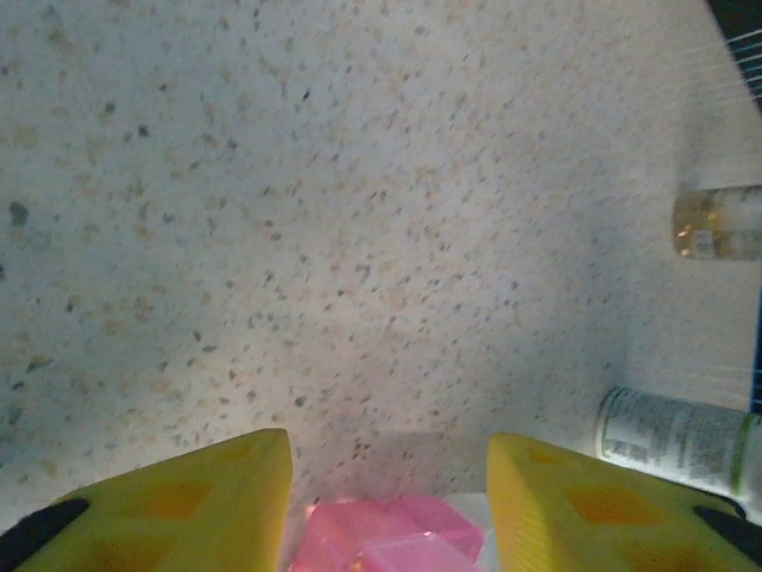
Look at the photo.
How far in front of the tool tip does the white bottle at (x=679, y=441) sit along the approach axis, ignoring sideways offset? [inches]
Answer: Approximately 4.1 inches
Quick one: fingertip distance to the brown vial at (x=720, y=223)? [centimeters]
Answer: Approximately 31.9 centimeters
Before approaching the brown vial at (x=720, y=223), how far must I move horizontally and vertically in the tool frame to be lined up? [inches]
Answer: Right: 8.7 inches / down: 1.2 inches
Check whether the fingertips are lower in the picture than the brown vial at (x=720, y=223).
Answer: Yes
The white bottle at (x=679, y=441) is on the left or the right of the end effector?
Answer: Right
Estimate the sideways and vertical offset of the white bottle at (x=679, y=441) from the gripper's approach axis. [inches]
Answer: Right: 5.7 inches / down: 3.9 inches
